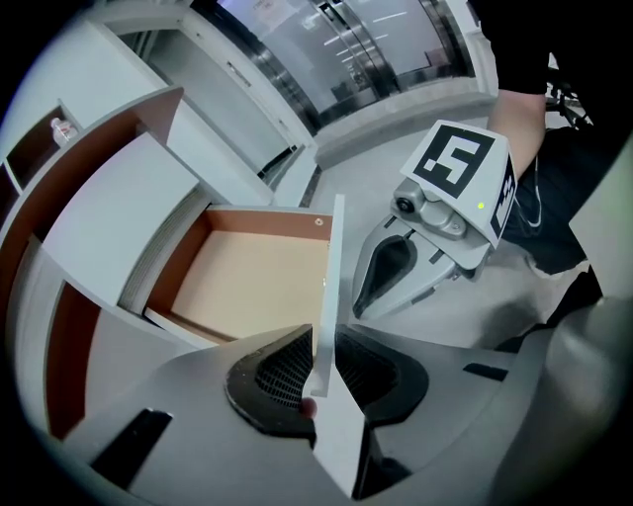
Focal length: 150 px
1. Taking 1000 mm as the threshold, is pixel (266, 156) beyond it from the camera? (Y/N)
Y
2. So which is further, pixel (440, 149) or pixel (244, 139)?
pixel (244, 139)
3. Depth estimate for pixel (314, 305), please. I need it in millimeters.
169 mm
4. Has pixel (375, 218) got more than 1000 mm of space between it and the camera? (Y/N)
N
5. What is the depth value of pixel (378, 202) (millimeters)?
769 mm
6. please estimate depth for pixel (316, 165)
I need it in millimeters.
1348 mm
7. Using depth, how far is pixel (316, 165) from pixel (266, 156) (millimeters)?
707 mm
